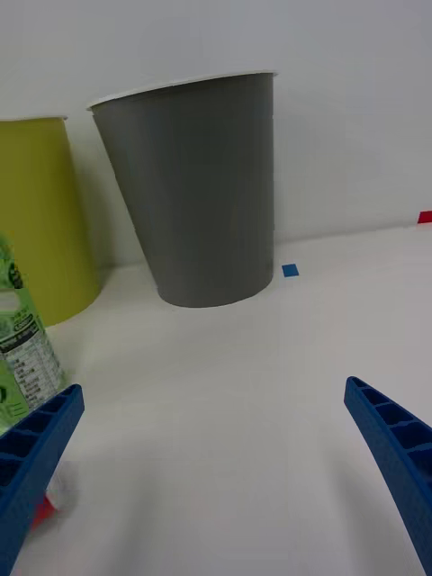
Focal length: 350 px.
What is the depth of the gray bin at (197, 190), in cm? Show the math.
True size ≈ 22.5 cm
Opposite edges: (180, 82), (218, 305)
Apparent size = √((218 − 180)² + (305 − 82)²) = 226 px
Depth = focal length × true size / apparent size = 350 × 22.5 / 226 = 34.8 cm
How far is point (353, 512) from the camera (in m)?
0.185
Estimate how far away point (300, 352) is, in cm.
31.1
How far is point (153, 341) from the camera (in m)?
0.364
